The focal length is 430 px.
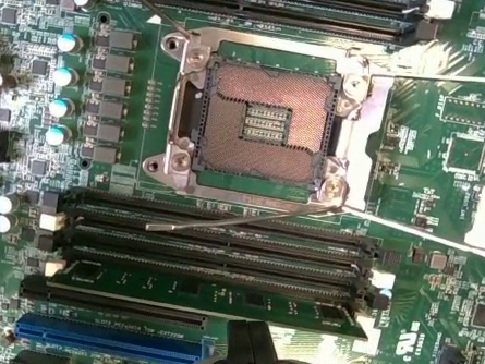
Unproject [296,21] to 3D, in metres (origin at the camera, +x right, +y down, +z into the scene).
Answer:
(0.023, -0.070, 0.185)

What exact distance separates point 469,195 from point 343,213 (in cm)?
5.8

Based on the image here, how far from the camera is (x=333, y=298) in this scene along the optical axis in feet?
0.68

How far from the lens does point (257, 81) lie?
19.2 centimetres

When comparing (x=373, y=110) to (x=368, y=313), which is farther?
(x=368, y=313)

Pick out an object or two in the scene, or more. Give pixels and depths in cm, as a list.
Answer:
- empty processor socket (261, 120): 19.6 cm
- motherboard (430, 175): 20.4 cm

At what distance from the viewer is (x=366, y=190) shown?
0.19 m

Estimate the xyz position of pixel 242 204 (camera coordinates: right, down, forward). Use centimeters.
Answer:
(0.0, 1.0, 20.2)

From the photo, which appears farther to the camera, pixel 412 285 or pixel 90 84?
pixel 412 285

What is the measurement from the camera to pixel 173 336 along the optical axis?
0.702ft

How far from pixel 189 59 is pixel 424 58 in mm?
105

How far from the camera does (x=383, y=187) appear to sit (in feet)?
0.67

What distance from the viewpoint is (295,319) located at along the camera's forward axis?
0.19 metres

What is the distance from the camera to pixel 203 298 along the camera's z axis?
0.19 m

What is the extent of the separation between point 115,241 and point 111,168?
3.5cm

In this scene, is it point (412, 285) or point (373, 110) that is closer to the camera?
point (373, 110)

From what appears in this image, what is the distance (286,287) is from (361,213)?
5.4 cm

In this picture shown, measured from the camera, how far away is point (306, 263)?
0.21 metres
